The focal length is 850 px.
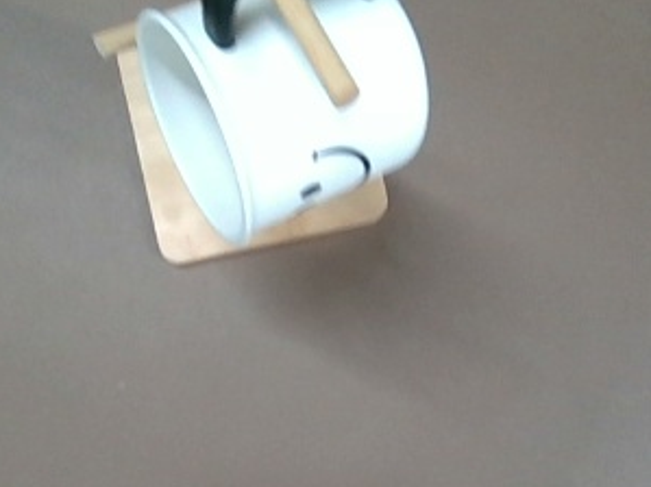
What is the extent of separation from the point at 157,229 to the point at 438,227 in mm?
196

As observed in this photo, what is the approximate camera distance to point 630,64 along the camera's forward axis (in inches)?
24.78

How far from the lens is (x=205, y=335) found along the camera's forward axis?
1.914ft

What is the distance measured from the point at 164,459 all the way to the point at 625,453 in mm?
325

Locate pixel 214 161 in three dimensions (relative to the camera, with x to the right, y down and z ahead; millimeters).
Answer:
(-48, -34, 370)

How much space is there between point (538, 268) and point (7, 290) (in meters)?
0.373

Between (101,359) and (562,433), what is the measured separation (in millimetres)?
328

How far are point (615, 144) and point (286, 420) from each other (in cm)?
30.7

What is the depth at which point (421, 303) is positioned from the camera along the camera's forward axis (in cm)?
59.6

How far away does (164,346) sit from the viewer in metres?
0.581

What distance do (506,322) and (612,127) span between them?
0.161 m

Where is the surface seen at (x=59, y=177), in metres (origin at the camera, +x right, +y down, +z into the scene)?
(-0.186, -0.045, 0.594)

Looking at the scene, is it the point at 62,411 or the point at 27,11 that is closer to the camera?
the point at 62,411

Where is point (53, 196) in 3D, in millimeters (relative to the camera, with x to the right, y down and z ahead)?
(-190, -32, 591)

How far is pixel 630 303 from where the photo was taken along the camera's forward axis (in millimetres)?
605

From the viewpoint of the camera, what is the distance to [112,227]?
591 millimetres

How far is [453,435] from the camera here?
58.4cm

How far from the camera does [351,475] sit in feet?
1.887

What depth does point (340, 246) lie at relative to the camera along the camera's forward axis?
1.962 ft

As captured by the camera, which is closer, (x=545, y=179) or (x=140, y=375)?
(x=140, y=375)
